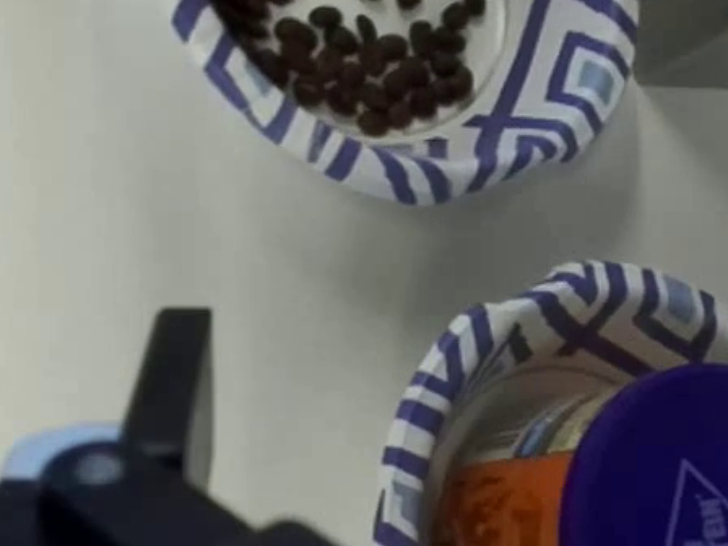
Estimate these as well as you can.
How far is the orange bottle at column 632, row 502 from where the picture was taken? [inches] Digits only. 9.7
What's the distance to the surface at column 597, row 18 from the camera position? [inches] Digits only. 13.5
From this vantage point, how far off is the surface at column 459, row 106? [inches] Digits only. 13.7
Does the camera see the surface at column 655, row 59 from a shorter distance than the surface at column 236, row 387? No
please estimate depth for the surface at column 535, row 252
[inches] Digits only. 13.9
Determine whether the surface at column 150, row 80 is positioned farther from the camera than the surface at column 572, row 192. No
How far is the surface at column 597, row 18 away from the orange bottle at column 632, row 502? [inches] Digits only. 6.0
